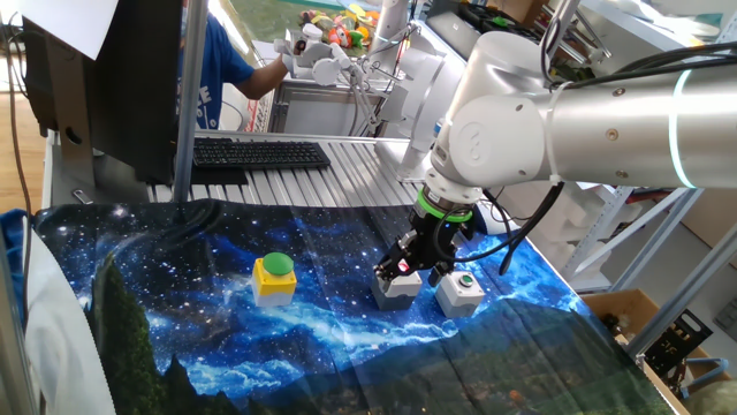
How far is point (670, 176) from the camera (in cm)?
42.4
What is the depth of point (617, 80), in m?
0.460
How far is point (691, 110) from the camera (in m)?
0.388
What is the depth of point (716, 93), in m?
0.377
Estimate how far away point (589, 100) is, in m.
0.460
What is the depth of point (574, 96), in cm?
47.7
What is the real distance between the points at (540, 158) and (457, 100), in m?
0.231
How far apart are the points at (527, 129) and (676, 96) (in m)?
0.130
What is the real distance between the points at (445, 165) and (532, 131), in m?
0.245
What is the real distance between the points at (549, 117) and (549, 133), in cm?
1.5
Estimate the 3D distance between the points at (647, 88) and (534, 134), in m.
0.103
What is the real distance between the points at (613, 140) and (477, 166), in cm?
14.5
